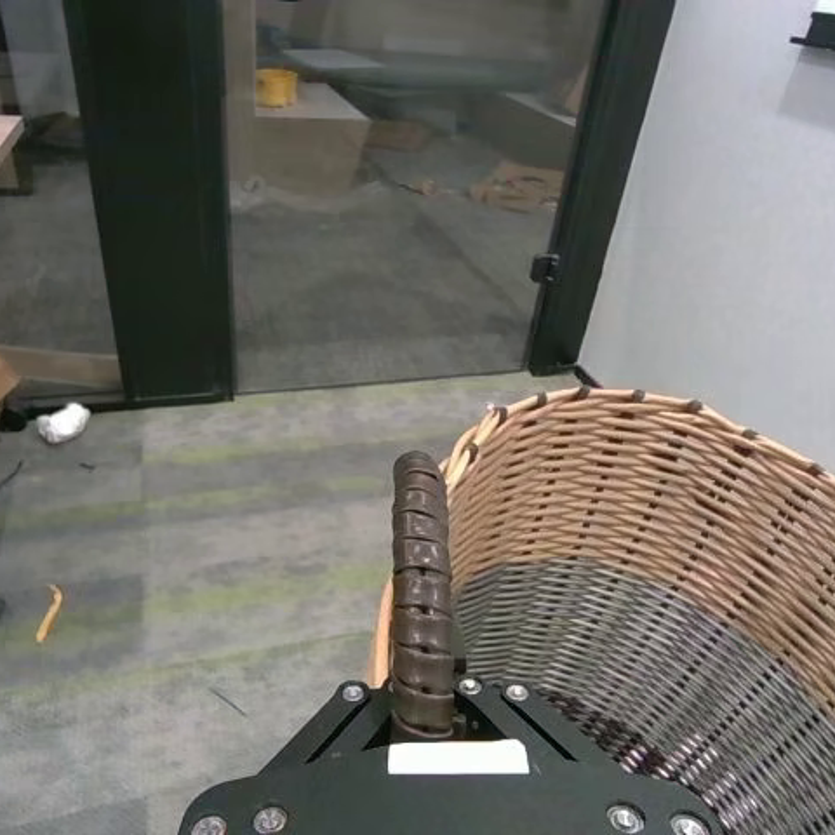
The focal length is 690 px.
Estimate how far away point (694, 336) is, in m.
1.642
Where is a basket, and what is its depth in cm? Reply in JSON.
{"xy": [736, 625], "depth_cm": 40.8}
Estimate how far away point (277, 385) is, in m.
1.933
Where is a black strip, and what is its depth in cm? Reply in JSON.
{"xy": [613, 77], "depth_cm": 164.6}
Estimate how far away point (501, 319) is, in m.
2.028
